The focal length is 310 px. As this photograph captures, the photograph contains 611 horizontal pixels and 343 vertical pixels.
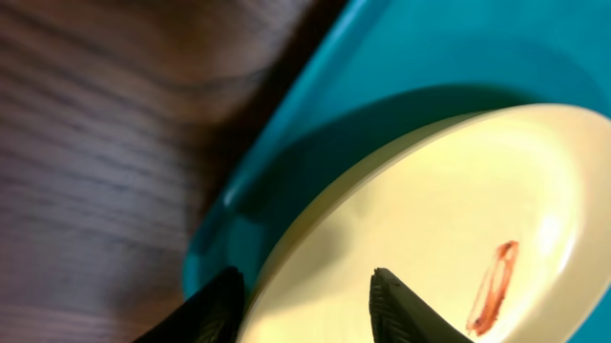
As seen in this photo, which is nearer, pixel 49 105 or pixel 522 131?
pixel 49 105

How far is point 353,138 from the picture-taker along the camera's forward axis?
10.7cm

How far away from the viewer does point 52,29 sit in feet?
0.238

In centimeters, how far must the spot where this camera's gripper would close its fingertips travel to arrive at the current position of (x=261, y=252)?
3.0

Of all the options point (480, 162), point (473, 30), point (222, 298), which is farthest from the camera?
point (480, 162)

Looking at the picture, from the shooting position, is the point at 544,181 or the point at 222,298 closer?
the point at 222,298

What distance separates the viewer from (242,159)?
0.332 feet

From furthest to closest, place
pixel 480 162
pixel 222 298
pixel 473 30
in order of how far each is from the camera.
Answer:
1. pixel 480 162
2. pixel 473 30
3. pixel 222 298

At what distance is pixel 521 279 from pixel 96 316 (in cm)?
20.0

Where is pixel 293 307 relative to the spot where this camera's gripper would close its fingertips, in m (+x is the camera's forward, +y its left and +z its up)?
(0.027, 0.004, -0.020)

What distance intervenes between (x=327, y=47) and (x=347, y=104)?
0.064ft

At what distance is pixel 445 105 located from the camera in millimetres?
111

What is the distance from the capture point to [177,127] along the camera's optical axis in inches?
3.58

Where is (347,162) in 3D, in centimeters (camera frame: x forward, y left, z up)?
(11.2, -1.5, 0.4)

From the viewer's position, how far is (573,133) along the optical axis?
0.120 metres

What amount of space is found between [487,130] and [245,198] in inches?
3.54

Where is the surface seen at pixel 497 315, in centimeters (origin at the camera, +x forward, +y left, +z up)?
(16.9, -10.5, -7.9)

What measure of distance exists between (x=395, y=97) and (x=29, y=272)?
13.6 centimetres

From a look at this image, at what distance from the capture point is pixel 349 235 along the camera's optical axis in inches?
4.61

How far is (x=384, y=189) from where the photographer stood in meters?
0.113

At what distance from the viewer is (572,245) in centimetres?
15.6

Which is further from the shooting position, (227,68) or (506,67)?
(506,67)

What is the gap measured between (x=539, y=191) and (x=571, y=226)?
0.035 meters

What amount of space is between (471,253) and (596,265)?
7.6cm

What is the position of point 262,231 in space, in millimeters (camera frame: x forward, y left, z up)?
(115, 17, -22)

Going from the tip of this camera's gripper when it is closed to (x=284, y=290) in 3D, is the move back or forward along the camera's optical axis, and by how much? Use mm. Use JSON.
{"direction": "forward", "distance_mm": 22}

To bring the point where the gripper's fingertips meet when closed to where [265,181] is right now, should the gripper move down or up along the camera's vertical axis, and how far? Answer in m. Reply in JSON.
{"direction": "up", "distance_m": 0.031}
